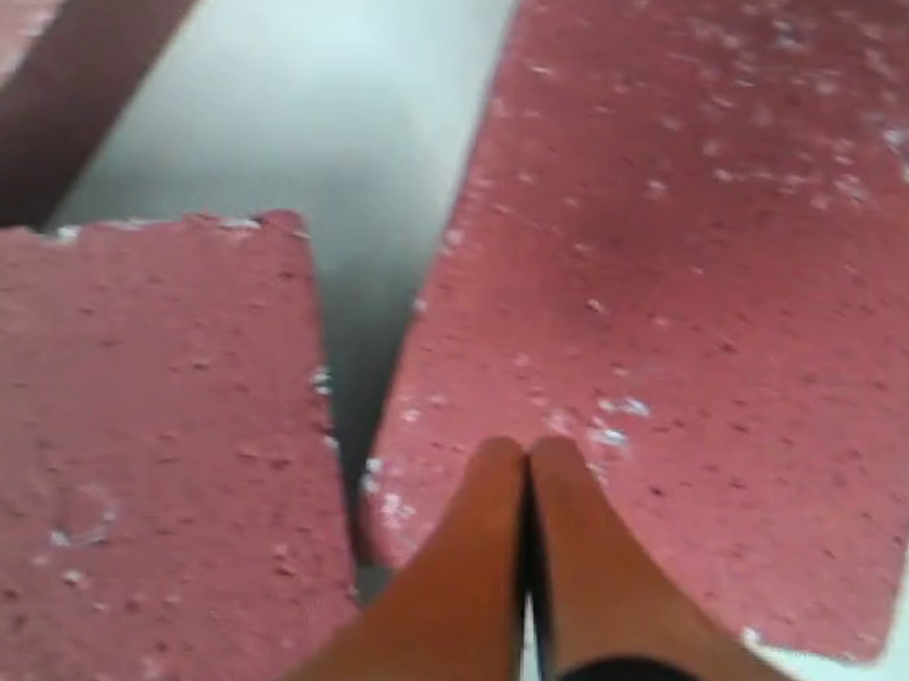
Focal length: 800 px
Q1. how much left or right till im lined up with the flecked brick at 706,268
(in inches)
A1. Roughly 1.5 in to the right for the flecked brick at 706,268.

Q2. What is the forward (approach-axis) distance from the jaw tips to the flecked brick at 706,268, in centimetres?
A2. Close to 5.7 cm.

